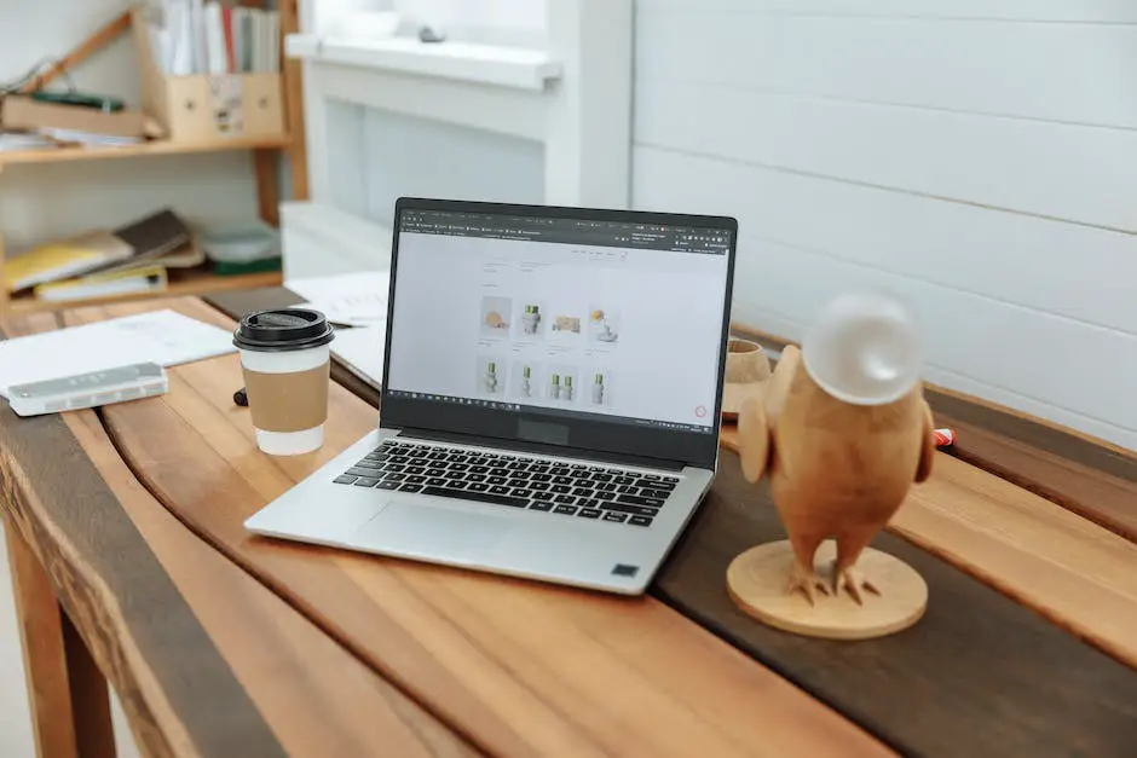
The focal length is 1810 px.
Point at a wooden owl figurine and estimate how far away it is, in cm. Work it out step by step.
Position in the image: (840, 445)
Edges: (813, 602), (861, 302)
Size in the image = √((861 - 813)² + (602 - 302)²) = 304 px
Actual size ≈ 19.7 cm
Depth = focal length · actual size / size in the image = 1810 · 19.7 / 304 = 117.3 cm
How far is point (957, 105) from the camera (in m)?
1.691
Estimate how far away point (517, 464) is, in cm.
141.5
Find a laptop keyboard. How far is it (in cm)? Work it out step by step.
Position in the image: (514, 481)
Edges: (338, 476), (667, 498)
Size in the image = √((667 - 338)² + (498 - 476)²) = 330 px
Actual size ≈ 25.2 cm
Depth = focal length · actual size / size in the image = 1810 · 25.2 / 330 = 138.2 cm
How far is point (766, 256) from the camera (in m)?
1.982
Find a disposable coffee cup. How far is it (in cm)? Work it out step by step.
Position in the image: (287, 377)
Edges: (282, 308), (292, 455)
Size in the image = √((292 - 282)² + (455 - 308)²) = 147 px
Actual size ≈ 11.9 cm
Depth = focal length · actual size / size in the image = 1810 · 11.9 / 147 = 146.5 cm
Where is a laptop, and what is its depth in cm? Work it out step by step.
Position in the image: (536, 394)
Edges: (358, 550), (732, 220)
Size in the image = √((732 - 358)² + (550 - 220)²) = 499 px
Actual size ≈ 39.1 cm
Depth = focal length · actual size / size in the image = 1810 · 39.1 / 499 = 141.8 cm
